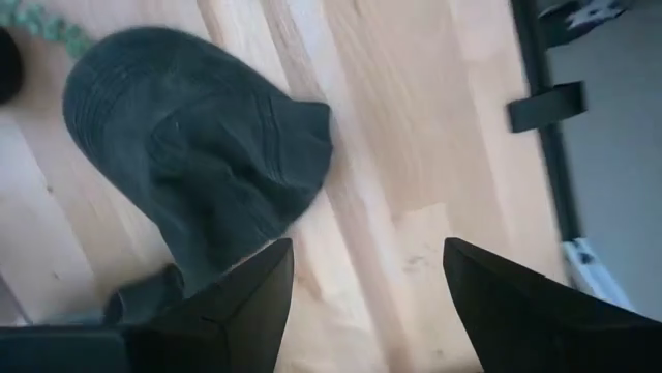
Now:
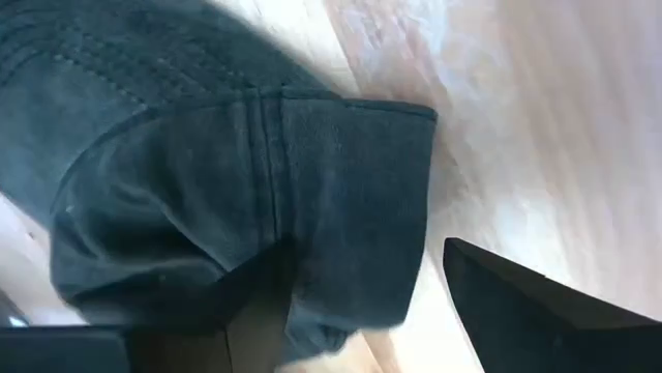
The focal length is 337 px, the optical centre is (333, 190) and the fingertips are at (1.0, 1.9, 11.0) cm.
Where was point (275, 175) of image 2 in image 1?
[272, 130]
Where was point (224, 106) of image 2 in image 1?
[245, 96]
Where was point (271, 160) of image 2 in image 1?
[269, 124]
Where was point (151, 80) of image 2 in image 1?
[212, 82]
